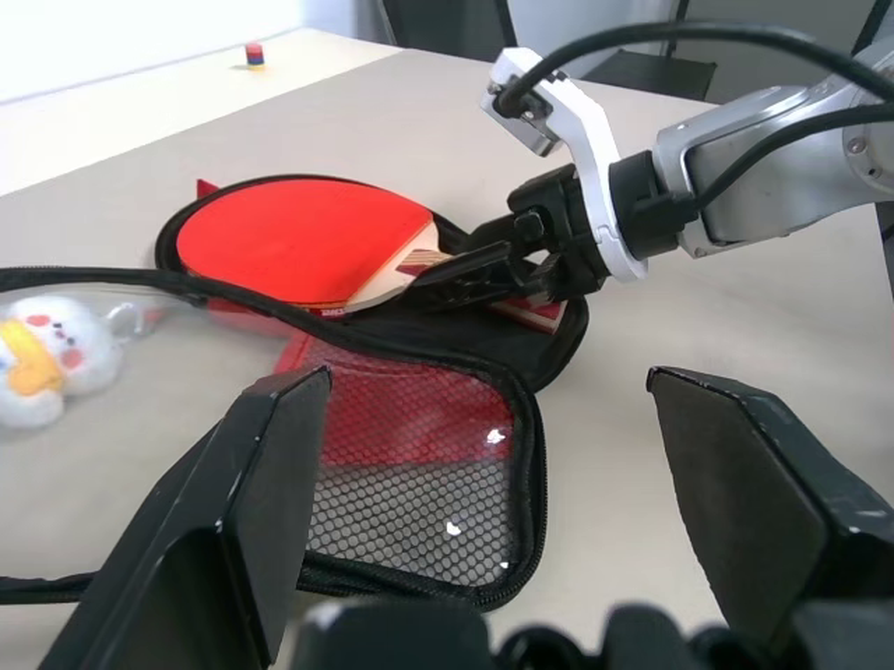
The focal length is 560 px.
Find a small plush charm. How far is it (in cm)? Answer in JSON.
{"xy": [60, 349], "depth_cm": 23.8}
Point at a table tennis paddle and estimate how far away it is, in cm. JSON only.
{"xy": [330, 247], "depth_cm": 33.7}
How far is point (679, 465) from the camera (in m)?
0.09
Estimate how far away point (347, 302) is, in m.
0.30
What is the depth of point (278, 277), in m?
0.31
